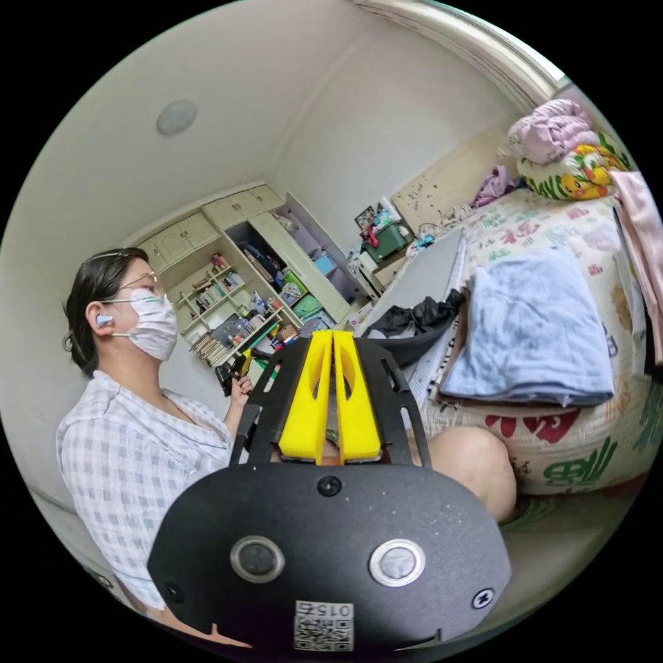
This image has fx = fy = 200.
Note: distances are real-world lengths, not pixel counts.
[INFO] point-to-point distance the spot at (179, 299)–the spot at (219, 286): 2.5 ft
[INFO] farther from viewpoint the spot at (179, 299) vs the spot at (483, 378): the spot at (179, 299)
[INFO] sensor-to-spot at (246, 219) distance: 9.3 ft
